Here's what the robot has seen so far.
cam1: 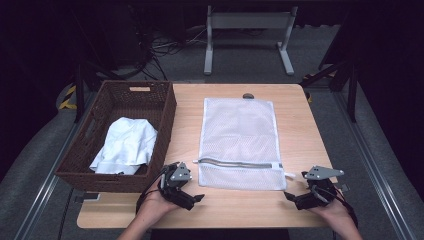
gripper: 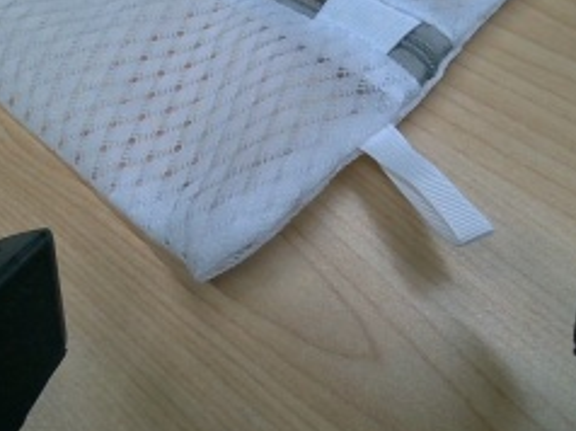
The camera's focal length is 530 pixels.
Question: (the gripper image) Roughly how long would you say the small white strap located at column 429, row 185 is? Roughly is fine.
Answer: 0.03 metres

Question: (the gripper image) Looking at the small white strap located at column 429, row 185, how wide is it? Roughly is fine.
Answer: 0.01 metres

